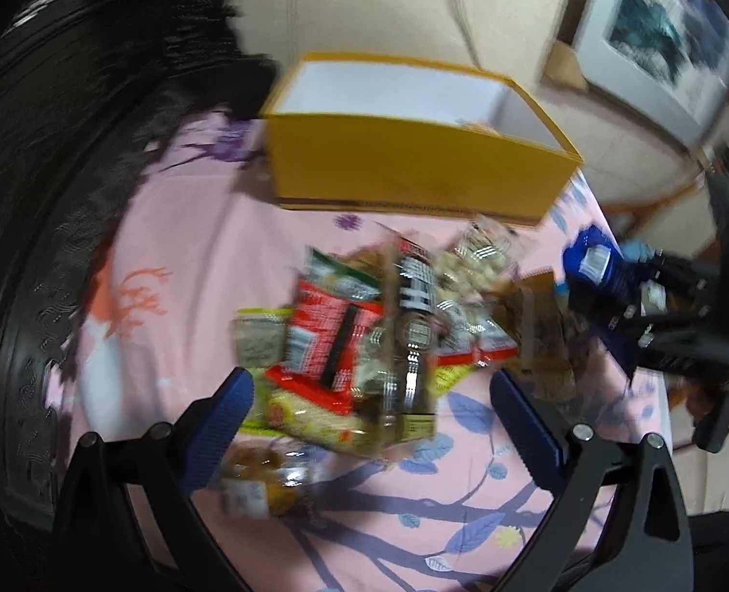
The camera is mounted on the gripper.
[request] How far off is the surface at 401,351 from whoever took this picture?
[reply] That's 19.0 cm.
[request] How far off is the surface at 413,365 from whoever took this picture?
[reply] That's 18.8 cm.
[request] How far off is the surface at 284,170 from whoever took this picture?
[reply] That's 27.0 cm.
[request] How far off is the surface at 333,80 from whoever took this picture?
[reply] That's 36.2 cm.
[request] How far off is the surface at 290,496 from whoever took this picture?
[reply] That's 17.3 cm.
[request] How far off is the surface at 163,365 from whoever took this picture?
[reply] That's 21.2 cm.
